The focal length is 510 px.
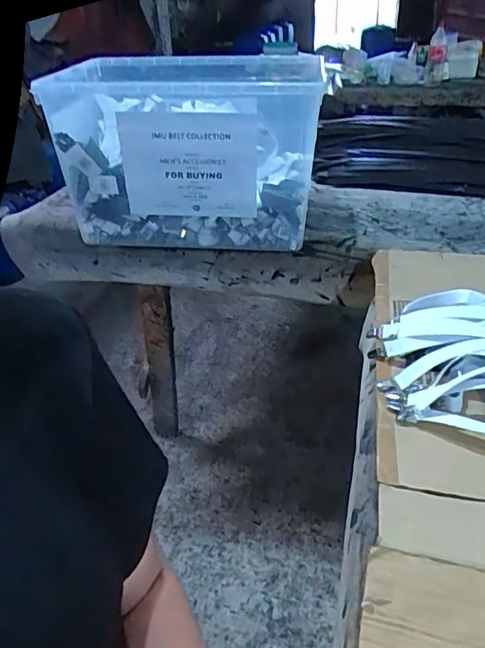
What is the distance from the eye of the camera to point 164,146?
1.008 meters

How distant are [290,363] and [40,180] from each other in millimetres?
1662

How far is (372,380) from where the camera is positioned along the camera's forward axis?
2.579ft

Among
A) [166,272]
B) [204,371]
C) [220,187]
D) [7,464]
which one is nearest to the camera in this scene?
[7,464]

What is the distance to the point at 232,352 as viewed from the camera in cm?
208.8

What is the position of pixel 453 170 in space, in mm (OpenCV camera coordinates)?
(608, -443, 1478)

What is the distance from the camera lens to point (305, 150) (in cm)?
119.1

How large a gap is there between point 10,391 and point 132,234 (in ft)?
3.217

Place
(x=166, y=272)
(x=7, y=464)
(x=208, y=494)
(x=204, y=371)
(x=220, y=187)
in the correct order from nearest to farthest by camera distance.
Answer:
(x=7, y=464), (x=220, y=187), (x=166, y=272), (x=208, y=494), (x=204, y=371)

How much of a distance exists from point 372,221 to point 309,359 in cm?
89.8

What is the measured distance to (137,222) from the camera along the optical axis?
113.1cm

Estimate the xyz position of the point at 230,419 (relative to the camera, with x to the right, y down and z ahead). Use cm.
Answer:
(-4.3, 33.2, 177.9)

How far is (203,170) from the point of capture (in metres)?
1.021

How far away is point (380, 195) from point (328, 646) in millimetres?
1115

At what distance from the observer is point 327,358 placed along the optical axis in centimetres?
203.9

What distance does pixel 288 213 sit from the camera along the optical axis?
1.082 m

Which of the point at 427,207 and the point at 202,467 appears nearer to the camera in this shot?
the point at 427,207

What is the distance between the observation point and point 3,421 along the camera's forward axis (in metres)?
0.209

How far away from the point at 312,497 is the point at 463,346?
2.967ft

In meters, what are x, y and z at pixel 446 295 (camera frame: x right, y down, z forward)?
(0.333, -0.046, 0.836)

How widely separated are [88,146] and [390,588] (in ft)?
3.114

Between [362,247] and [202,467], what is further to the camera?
[202,467]

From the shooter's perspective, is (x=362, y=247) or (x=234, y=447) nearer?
(x=362, y=247)
